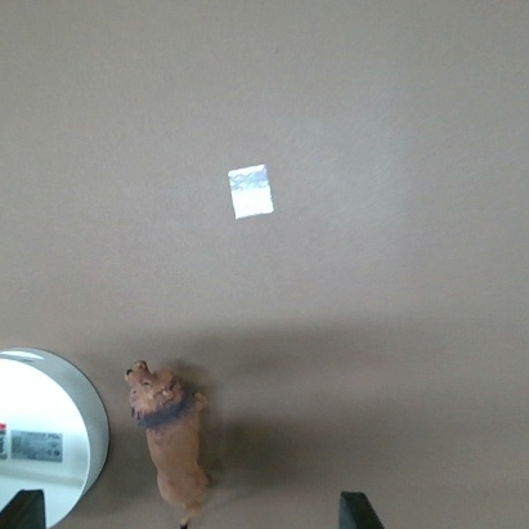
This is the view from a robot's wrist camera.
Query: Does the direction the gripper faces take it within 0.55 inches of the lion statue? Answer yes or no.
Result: no
